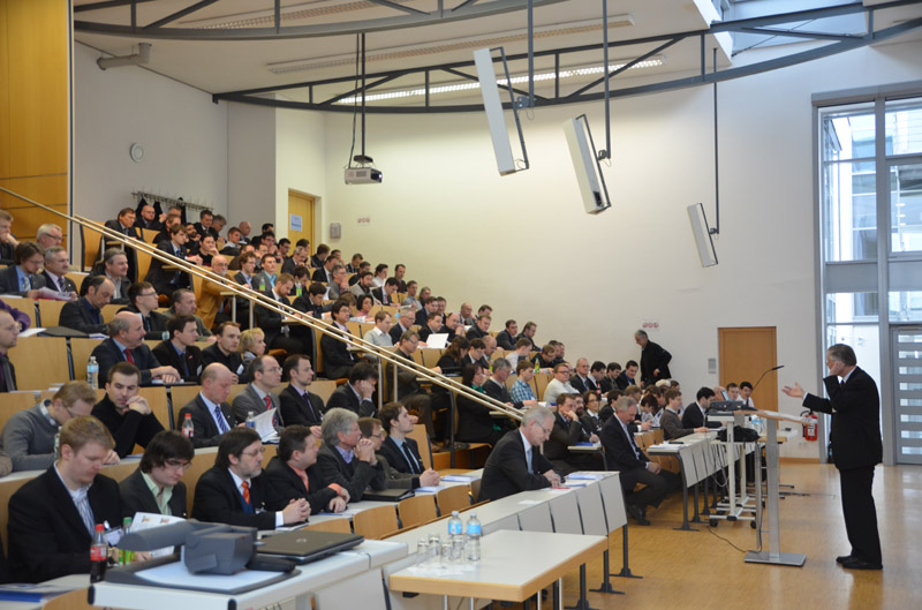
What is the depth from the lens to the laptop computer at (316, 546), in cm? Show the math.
Edge pixels: (256, 544), (360, 543)
Real size across the view: about 28.6 cm
Size in pixels = sqrt((360 - 256)^2 + (544 - 543)^2) = 104 px
Focal length: about 850 px
Distance from the camera = focal length * real size / size in pixels = 850 * 28.6 / 104 = 233.8 cm
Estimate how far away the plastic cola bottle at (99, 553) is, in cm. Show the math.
Edge pixels: (99, 523), (99, 581)
Real size across the view: about 15.0 cm
Size in pixels = 581 - 523 = 58 px
Distance from the camera = focal length * real size / size in pixels = 850 * 15.0 / 58 = 219.8 cm
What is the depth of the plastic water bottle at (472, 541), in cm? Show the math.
Edge pixels: (473, 514), (473, 562)
Real size across the view: about 19.2 cm
Size in pixels = 562 - 514 = 48 px
Distance from the camera = focal length * real size / size in pixels = 850 * 19.2 / 48 = 340.0 cm
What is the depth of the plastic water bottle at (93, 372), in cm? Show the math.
Edge pixels: (93, 356), (92, 388)
Real size across the view: about 19.6 cm
Size in pixels = sqrt((93 - 92)^2 + (388 - 356)^2) = 32 px
Distance from the camera = focal length * real size / size in pixels = 850 * 19.6 / 32 = 520.6 cm
